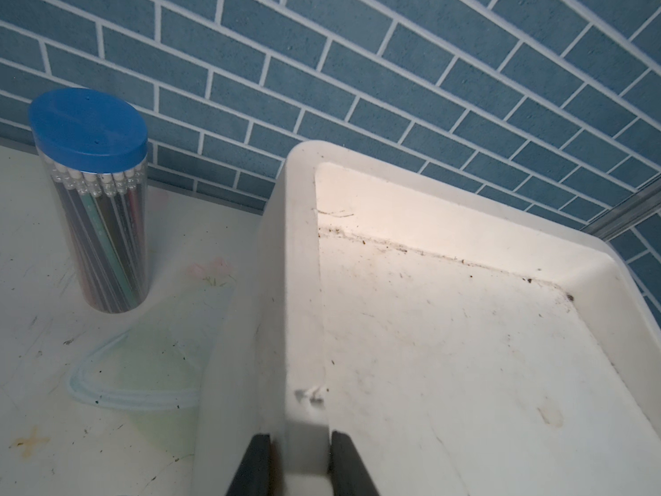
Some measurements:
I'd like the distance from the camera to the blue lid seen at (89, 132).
Around 18.6 cm.
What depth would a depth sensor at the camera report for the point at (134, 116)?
Close to 21.0 cm.
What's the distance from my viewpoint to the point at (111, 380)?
27.1 cm from the camera.
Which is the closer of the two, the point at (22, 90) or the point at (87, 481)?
The point at (87, 481), it seems.
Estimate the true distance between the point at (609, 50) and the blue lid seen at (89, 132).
My estimate is 56.0 cm.
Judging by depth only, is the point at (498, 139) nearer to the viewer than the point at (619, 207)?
Yes
